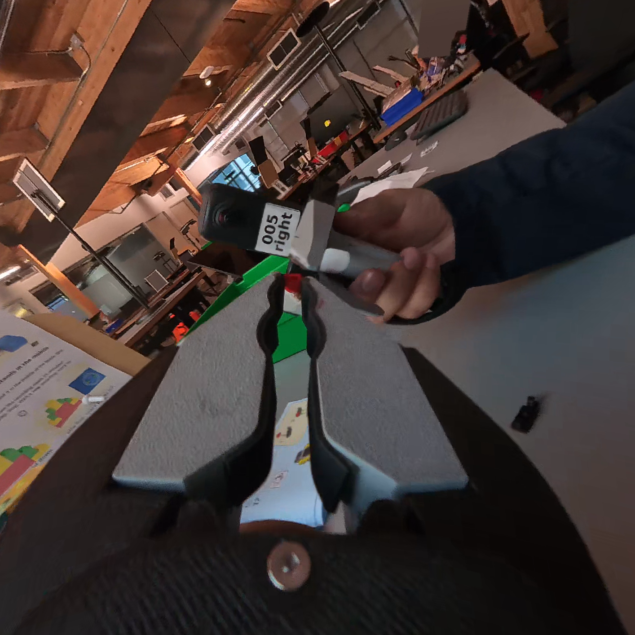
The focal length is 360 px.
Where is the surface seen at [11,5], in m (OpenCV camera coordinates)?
(-2.238, -2.264, 2.445)

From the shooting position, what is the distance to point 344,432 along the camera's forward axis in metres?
0.074

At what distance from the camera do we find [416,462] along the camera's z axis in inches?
2.72

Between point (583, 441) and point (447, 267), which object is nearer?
point (583, 441)

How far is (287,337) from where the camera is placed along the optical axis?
0.480 metres

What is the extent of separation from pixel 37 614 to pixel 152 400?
3.9 cm

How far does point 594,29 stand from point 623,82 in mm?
376

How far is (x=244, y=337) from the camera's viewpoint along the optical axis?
0.317 feet

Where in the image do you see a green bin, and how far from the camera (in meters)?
(292,337), 0.480 meters

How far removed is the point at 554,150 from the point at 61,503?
0.344m

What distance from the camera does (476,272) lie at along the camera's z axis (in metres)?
0.290

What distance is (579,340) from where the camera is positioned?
23.9cm

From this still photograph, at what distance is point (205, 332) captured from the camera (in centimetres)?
9.8

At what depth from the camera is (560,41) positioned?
245.3 centimetres

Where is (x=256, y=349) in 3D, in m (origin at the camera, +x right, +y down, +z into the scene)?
(-0.016, 0.008, 0.093)

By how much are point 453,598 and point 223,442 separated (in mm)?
43

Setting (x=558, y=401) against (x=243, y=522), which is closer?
(x=558, y=401)

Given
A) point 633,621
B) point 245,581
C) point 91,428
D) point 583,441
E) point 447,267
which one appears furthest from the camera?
point 447,267
